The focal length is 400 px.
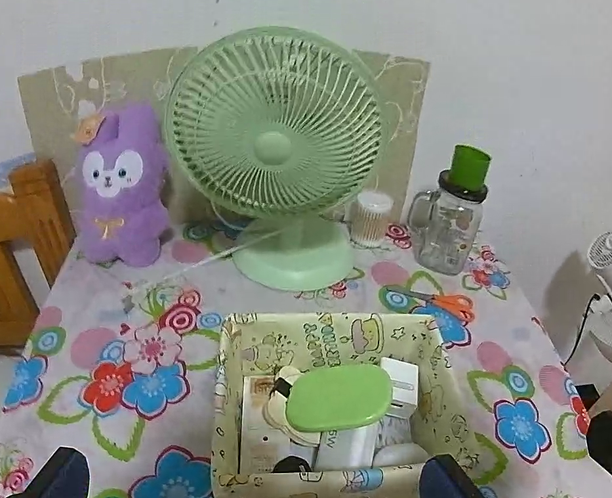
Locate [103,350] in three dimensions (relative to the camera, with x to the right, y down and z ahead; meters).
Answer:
(-0.235, 0.112, 0.417)

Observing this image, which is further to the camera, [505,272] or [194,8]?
[505,272]

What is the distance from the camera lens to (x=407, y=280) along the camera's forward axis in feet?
1.861

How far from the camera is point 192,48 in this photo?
0.493 m

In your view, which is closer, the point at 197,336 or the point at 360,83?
the point at 360,83

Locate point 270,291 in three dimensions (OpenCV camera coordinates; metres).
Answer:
(-0.046, 0.055, 0.523)

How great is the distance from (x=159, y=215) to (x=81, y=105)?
8.36 inches

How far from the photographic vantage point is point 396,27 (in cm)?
51.1

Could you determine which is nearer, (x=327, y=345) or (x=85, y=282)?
(x=327, y=345)

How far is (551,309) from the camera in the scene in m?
0.911

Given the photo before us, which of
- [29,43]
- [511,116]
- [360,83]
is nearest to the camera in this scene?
[360,83]

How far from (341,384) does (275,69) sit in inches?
11.00

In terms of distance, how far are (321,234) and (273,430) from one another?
0.328 m

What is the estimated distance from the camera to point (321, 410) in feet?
1.036

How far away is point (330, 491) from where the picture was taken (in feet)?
0.763

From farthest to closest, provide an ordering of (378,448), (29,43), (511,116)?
(511,116) → (29,43) → (378,448)

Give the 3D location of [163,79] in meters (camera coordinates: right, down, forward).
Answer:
(-0.187, -0.247, 0.510)

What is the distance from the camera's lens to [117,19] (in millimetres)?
443

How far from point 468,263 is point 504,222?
0.615 ft

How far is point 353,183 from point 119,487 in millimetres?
381

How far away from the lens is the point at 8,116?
0.476 m

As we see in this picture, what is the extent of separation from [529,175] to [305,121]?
533mm

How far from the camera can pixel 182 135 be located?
38.4 centimetres
